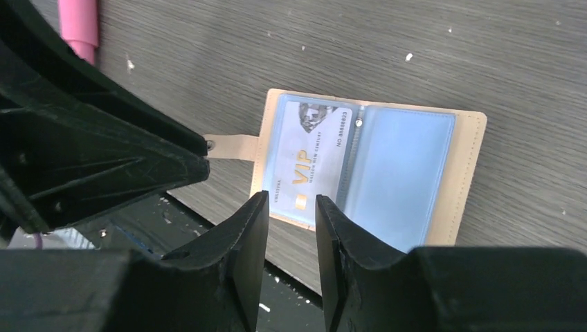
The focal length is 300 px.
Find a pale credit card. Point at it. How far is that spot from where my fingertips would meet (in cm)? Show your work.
Where the fingertips would meet: at (289, 201), depth ≈ 14.9 cm
Pale credit card: at (316, 124), depth ≈ 22.5 cm
Forward = object depth - fingertip depth = 22.5 - 14.9 = 7.6 cm
Right of the fingertips ≈ 1.9 cm
Down from the fingertips ≈ -4.9 cm
Total distance = √(forward² + right² + down²) = √(7.6² + 1.9² + (-4.9)²) = 9.2 cm
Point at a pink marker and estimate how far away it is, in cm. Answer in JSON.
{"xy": [82, 25], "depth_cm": 30.9}
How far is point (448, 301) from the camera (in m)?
0.030
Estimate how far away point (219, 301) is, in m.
0.057
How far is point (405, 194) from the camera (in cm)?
20.2
